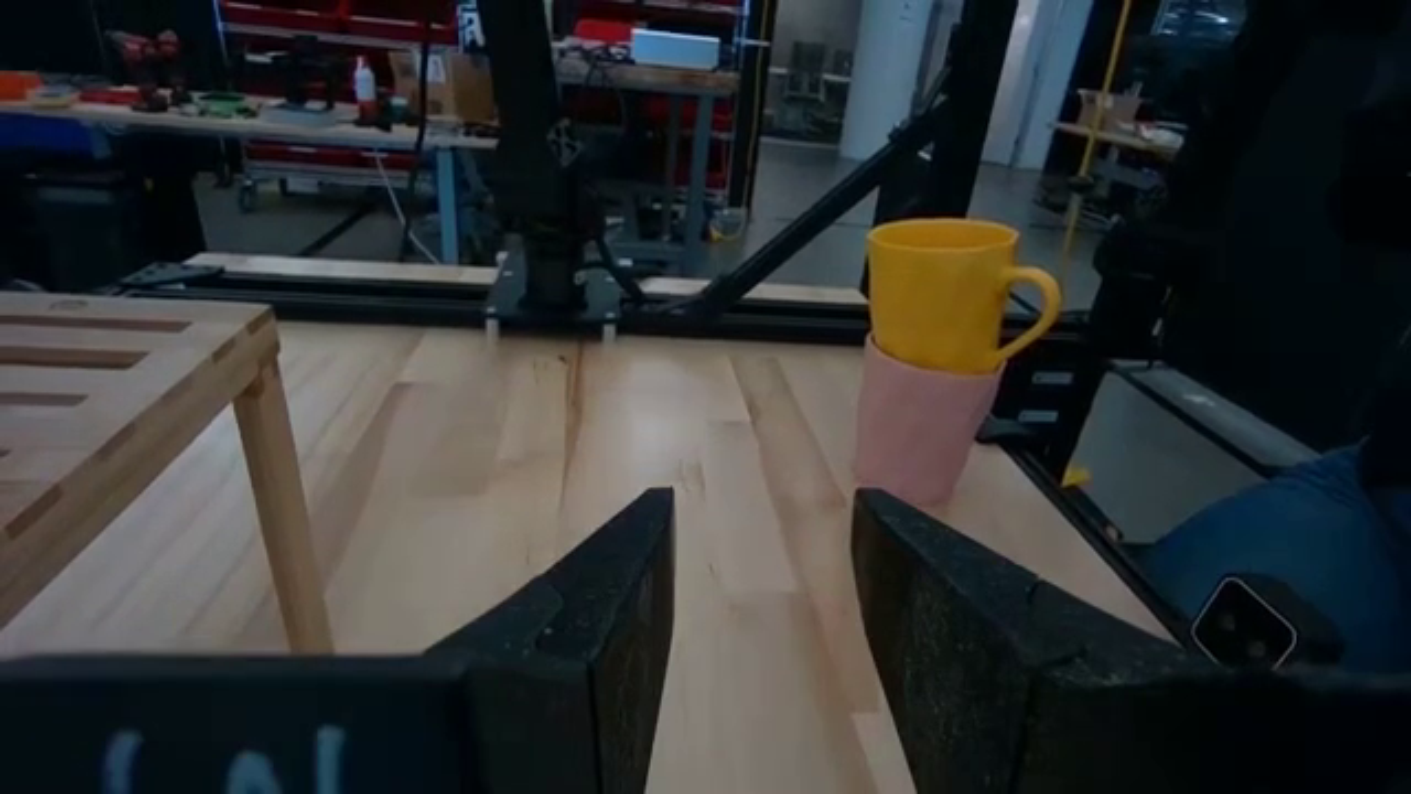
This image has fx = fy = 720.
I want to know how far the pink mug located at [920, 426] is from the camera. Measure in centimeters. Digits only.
45.2

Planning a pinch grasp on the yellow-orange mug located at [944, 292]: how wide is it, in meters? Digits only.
0.109

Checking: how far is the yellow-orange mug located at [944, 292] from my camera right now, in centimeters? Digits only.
41.5

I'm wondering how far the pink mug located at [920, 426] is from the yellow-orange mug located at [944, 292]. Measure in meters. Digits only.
0.088

